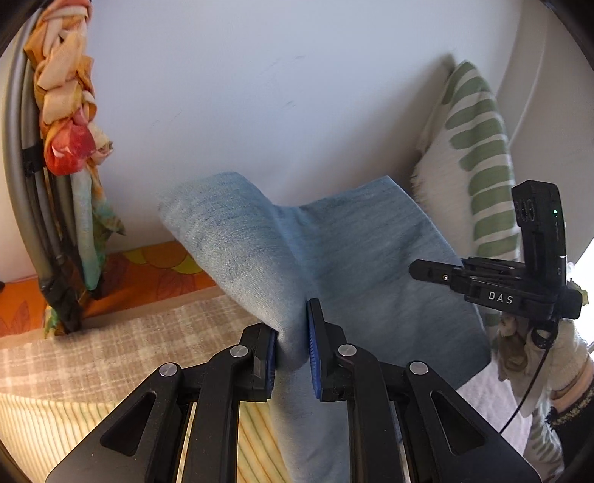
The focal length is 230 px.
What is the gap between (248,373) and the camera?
71mm

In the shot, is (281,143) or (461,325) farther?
(281,143)

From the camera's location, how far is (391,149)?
1.370 ft

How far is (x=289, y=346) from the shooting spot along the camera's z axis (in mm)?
94

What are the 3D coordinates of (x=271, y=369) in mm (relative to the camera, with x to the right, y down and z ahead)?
(-9, 47, 76)

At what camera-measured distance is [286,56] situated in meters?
0.192

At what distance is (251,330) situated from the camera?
94 millimetres

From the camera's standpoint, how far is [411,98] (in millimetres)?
334

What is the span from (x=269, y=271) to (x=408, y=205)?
161 mm

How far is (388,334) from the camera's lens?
16.3 centimetres

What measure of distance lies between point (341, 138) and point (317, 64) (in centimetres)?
13.2

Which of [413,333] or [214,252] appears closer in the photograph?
[214,252]

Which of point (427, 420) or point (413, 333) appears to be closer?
point (427, 420)

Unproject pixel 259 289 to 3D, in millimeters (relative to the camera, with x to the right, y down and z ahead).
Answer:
(-16, 21, 99)

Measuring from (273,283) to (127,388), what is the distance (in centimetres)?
16.7

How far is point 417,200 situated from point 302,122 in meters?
0.276

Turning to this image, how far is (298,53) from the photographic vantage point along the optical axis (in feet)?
0.642

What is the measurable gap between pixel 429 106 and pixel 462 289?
42.0 cm

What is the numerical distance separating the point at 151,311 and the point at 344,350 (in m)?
0.197

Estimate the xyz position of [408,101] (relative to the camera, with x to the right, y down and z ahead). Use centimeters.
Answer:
(20.5, -25.7, 33.7)

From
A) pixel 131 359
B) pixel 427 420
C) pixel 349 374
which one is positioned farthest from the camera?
pixel 131 359

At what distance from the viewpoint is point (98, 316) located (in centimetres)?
15.7

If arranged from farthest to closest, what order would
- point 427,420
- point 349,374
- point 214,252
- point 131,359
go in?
point 131,359, point 214,252, point 349,374, point 427,420
